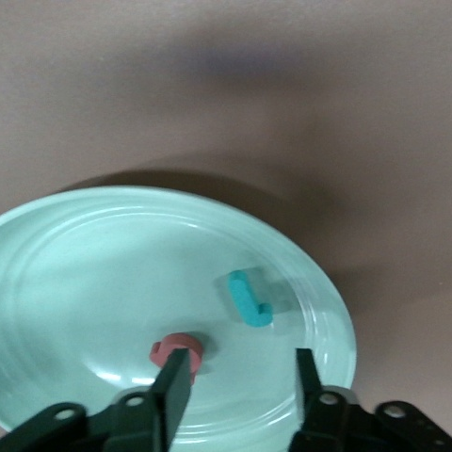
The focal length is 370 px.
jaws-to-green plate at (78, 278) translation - 8.0 cm left, 3.8 cm up, 1.6 cm forward
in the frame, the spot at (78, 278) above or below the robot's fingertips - above
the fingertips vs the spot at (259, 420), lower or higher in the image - higher
